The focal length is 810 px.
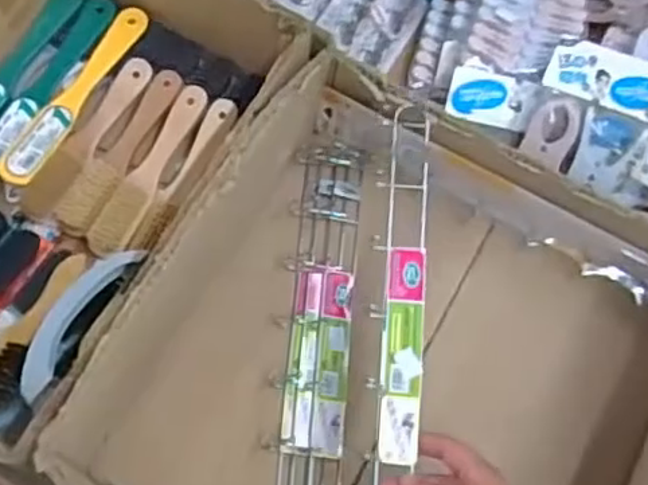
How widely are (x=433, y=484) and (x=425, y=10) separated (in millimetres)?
532

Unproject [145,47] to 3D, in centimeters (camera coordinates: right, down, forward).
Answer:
(-19.4, -21.2, 87.0)

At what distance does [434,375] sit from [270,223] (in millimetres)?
221

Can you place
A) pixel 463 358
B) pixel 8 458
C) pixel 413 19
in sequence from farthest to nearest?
1. pixel 413 19
2. pixel 463 358
3. pixel 8 458

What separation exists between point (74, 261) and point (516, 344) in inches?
16.79

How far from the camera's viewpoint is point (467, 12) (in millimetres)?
846

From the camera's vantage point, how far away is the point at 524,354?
2.603 ft

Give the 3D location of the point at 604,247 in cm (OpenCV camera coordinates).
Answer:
(26.6, 0.5, 78.3)

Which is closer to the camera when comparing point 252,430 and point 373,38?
point 252,430

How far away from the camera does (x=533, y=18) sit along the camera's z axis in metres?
0.843

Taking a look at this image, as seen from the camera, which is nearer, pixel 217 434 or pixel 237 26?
pixel 217 434

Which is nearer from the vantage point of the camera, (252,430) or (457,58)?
(252,430)

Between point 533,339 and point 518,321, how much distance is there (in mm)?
22

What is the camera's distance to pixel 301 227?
0.800 m

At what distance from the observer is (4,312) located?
2.336ft

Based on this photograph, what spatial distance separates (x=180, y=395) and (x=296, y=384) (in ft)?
0.358

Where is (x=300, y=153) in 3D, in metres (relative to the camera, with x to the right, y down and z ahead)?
(-0.024, -0.091, 0.823)

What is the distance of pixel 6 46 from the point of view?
2.677 ft

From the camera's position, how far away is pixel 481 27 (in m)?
0.811

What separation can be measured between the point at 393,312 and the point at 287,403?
5.65 inches

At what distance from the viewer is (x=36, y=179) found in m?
0.775

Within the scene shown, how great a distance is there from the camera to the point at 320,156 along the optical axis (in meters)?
0.827

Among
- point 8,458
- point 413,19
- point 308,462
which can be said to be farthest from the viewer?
point 413,19
